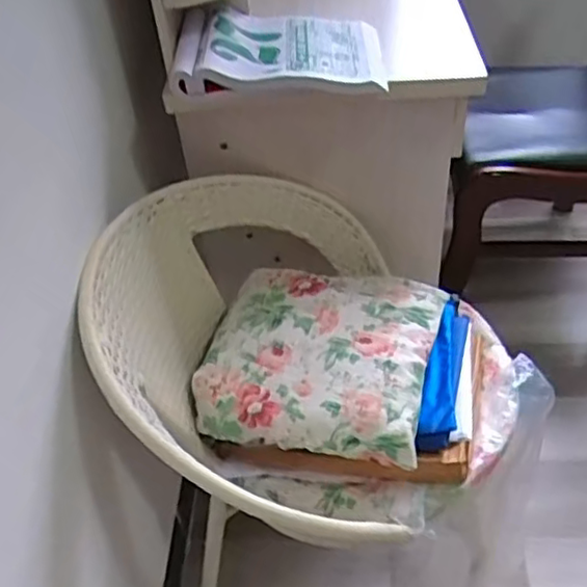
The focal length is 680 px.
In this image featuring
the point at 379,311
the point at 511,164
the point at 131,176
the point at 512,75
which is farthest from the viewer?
the point at 512,75

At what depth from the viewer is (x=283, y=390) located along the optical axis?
2.654 feet

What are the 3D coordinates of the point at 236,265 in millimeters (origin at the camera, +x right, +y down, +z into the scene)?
(-101, -50, 1209)

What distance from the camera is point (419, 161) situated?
3.297 ft

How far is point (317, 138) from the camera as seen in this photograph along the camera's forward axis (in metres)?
0.91

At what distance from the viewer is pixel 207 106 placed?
2.889 feet

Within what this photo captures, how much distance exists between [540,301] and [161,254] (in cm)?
98.0

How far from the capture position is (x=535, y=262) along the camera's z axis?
1473 mm

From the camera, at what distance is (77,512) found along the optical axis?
83.6 centimetres

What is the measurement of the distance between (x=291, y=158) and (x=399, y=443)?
43.4 cm

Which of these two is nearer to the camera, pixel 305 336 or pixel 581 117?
pixel 305 336

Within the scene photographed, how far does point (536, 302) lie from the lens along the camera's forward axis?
5.076 ft

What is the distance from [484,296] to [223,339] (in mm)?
868

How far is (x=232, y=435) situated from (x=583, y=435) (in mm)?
808

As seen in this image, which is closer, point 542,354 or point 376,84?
point 376,84

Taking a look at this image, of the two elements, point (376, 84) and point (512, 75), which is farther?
point (512, 75)

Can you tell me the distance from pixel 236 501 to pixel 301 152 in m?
0.50

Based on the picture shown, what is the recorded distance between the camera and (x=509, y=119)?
1299 millimetres

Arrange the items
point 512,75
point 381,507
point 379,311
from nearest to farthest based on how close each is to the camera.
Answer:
point 381,507 < point 379,311 < point 512,75

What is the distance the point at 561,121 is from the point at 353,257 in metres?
0.56

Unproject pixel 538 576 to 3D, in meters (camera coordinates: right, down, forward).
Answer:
(0.407, 0.469, 1.128)

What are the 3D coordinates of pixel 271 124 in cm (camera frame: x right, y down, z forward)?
(-2.9, -22.2, 89.3)

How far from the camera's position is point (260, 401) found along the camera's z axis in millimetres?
807
